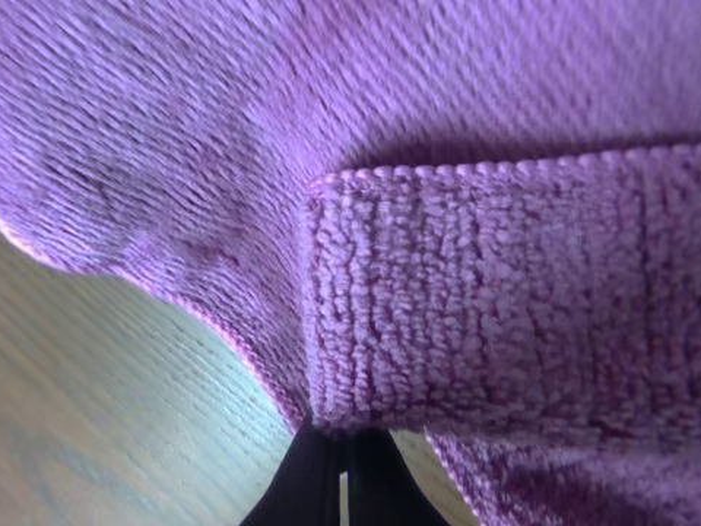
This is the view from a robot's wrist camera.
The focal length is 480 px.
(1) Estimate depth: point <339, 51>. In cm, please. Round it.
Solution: 8
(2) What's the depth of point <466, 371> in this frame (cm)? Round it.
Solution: 8
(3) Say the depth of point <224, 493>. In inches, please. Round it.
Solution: 6
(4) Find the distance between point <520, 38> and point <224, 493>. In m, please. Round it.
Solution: 0.15
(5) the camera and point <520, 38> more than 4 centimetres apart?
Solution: Yes
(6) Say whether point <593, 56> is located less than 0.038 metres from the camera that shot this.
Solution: No
